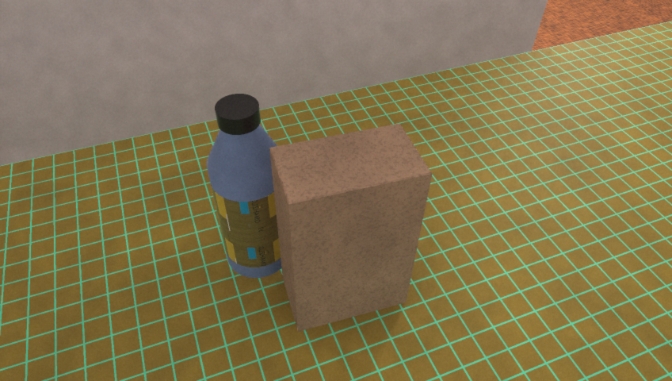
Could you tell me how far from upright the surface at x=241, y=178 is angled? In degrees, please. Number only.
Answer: 26
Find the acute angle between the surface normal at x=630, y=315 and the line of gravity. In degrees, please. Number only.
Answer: 0
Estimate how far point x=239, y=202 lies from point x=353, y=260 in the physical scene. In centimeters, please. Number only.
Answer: 9
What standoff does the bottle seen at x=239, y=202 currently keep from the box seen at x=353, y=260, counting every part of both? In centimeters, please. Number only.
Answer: 1
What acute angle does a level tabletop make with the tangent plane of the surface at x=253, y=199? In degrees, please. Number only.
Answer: 89
